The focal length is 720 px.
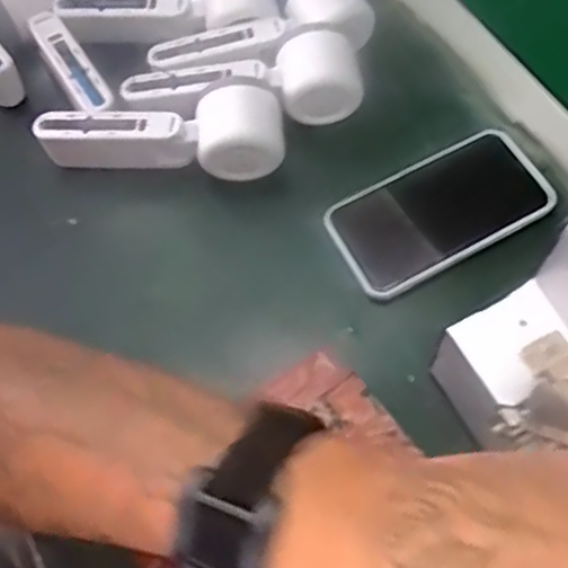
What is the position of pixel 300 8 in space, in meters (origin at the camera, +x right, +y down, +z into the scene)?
(0.012, -0.202, 0.504)

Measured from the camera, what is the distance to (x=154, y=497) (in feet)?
0.852

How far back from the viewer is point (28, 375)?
11.54 inches

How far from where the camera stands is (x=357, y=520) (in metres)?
0.240

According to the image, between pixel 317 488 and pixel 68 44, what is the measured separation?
0.374 metres

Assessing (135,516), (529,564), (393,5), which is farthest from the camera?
(393,5)

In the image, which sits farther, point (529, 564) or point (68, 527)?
point (68, 527)

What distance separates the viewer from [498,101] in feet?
1.675

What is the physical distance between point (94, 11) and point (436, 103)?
10.17 inches

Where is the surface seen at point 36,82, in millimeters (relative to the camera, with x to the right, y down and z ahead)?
(-189, -154, 539)

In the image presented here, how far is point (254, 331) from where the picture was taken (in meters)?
0.488

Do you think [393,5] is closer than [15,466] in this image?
No

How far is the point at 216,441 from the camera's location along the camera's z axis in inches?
10.48

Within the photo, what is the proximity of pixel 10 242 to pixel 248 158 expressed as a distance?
17.3cm

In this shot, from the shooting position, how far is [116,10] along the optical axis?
509 millimetres

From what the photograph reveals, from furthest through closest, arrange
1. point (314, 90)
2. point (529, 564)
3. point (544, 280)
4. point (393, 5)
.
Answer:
point (393, 5) > point (314, 90) > point (544, 280) > point (529, 564)

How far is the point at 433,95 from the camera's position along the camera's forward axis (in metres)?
0.514

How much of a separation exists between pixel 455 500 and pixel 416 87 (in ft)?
1.177

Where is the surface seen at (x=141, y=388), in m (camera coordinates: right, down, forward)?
(-0.054, 0.038, 0.285)

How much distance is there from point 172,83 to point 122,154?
0.062 m

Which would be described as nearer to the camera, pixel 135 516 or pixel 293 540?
pixel 293 540

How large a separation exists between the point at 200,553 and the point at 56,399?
3.23 inches

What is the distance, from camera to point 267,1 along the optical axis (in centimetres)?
50.2
